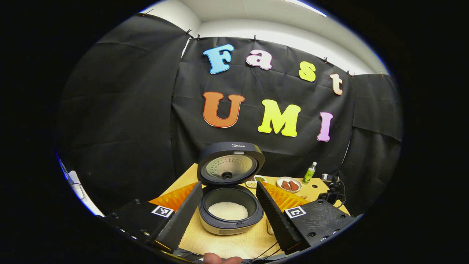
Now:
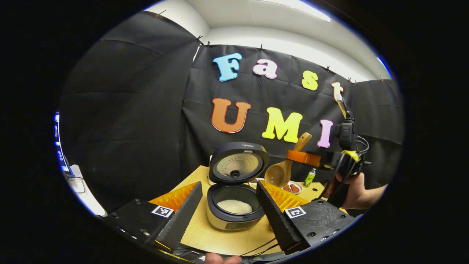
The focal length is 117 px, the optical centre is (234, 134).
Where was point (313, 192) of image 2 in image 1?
[312, 189]
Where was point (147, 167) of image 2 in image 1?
[139, 168]
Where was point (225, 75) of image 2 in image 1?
[217, 67]
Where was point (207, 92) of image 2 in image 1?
[197, 86]
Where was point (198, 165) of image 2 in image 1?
[192, 163]
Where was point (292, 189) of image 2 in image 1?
[291, 187]
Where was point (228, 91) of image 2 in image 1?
[220, 84]
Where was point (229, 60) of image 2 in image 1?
[220, 51]
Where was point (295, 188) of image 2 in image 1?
[294, 185]
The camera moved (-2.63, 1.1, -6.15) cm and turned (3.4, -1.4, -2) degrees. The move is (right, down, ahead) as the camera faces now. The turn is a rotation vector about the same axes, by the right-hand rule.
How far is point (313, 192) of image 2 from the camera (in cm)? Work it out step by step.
Same point in image 1: (312, 189)
Lens distortion: too large to triangulate
Estimated depth ~ 65.6 cm
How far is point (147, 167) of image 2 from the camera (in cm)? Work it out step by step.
Same point in image 1: (139, 168)
Lens distortion: too large to triangulate
Estimated depth ~ 69.1 cm
